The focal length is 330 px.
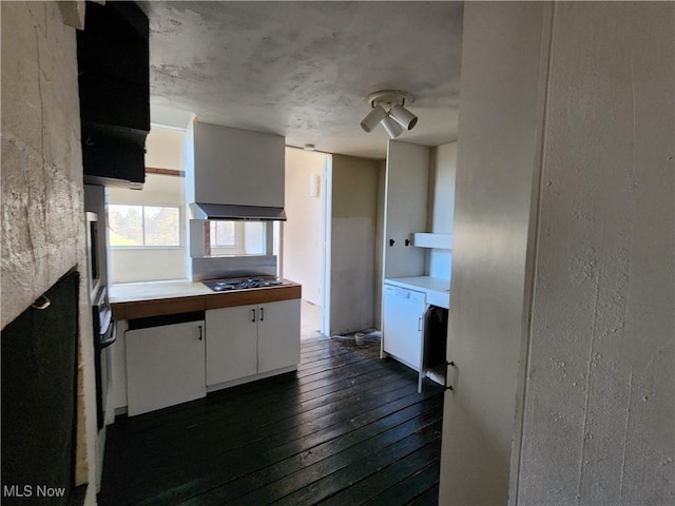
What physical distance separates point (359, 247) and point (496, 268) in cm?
336

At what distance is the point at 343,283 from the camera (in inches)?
171

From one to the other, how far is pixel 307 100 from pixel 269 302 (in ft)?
5.60

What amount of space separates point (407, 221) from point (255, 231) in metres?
1.67

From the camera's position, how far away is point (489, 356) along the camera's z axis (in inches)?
43.8

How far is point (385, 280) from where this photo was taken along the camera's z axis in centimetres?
355

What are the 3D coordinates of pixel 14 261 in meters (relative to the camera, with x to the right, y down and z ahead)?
(-0.51, 0.01, 0.52)

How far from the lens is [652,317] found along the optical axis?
0.44 metres

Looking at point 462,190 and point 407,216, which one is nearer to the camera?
point 462,190

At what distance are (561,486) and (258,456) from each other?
6.44ft

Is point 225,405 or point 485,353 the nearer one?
point 485,353

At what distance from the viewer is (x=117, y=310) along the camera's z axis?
7.64 feet

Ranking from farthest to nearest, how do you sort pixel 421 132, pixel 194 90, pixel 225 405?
1. pixel 421 132
2. pixel 225 405
3. pixel 194 90

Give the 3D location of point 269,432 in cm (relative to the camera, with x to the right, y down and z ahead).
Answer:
(-47, 125, 231)

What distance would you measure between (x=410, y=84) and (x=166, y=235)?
12.6 ft

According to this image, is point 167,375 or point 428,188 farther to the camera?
point 428,188

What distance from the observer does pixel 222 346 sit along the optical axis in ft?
9.16

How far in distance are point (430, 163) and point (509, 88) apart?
2804 millimetres

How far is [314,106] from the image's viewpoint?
249cm

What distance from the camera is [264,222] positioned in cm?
355

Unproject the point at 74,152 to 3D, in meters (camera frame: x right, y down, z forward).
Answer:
(-0.89, -0.34, 1.12)

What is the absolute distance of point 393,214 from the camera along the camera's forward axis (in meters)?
3.55

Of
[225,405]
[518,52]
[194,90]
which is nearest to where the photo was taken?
[518,52]
